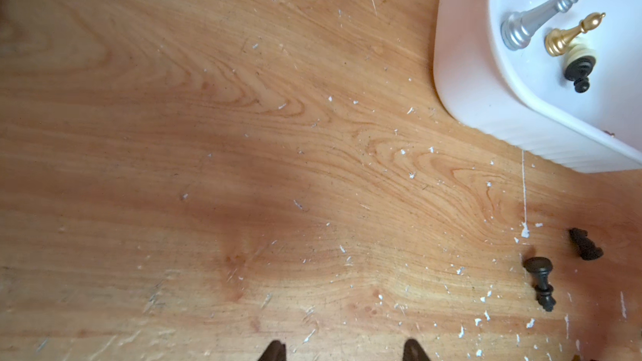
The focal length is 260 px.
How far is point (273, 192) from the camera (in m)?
0.16
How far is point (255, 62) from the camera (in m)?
0.16
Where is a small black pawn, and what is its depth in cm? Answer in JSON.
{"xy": [537, 265], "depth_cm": 22.2}
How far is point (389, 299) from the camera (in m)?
0.18
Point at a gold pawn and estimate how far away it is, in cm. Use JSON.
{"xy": [558, 41], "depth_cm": 25.3}
